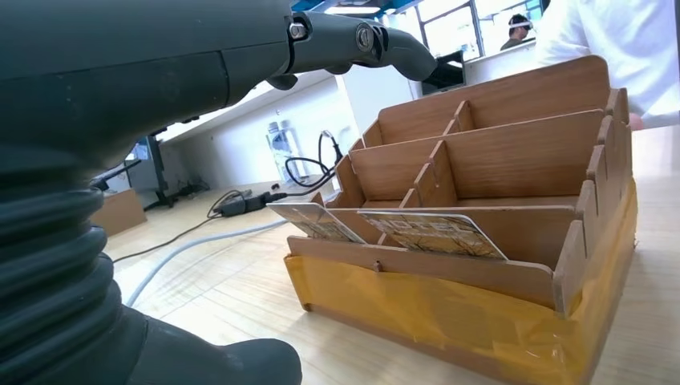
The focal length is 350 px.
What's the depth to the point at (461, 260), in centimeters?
The camera is 17.0 cm from the point at (461, 260).
